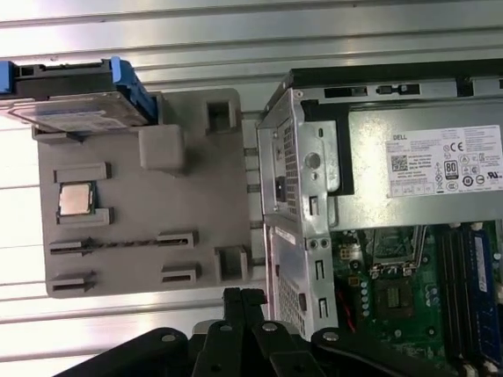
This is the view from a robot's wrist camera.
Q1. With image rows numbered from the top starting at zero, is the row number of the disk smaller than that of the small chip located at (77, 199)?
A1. yes

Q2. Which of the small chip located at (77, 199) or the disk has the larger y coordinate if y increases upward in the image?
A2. the disk

